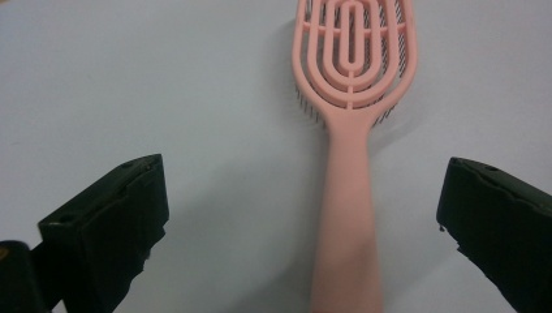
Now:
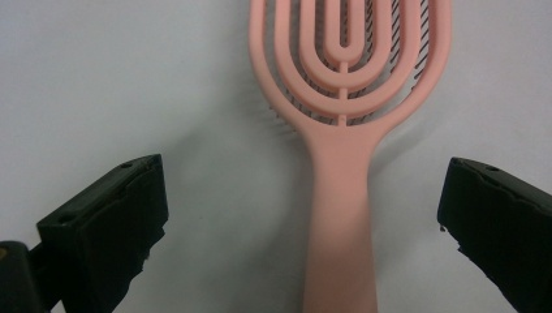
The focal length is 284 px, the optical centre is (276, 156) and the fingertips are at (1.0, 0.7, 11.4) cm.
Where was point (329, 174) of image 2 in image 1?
[340, 138]
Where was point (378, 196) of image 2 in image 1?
[378, 181]
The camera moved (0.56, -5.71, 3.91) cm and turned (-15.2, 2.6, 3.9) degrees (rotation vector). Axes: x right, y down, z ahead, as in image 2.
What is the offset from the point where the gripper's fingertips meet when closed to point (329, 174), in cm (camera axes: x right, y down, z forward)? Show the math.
Match in image 1: (340, 138)
Lens distortion: small
Corrected for the turn = (340, 138) rotated by (15.2, -2.6, -3.9) degrees = (326, 56)
Disparity in y = 56 − 174 = -118 px
Pixels from centre = 56 − 156 = -100 px
Depth = (focal length × move down − pixels from centre × move ahead) / disparity = (284 × (-5.71) − (-100) × 3.91) / (-118) = (-1621.64 − (-391)) / (-118) = -1230.64 / (-118) = 10.4 cm
Right of the camera = (x − centre x) × depth / focal length = (329 − 276) × 10.4 / 284 = 1.9 cm
Down from the camera = (y − centre y) × depth / focal length = (174 − 156) × 10.4 / 284 = 0.7 cm
Offset = (right, down, depth) − fingertips = (1.9, 0.7, 10.4) − (1.0, 0.7, 11.4) = (0.9, 0.0, -1.0) cm
If I closed now, would that point be between the fingertips? yes
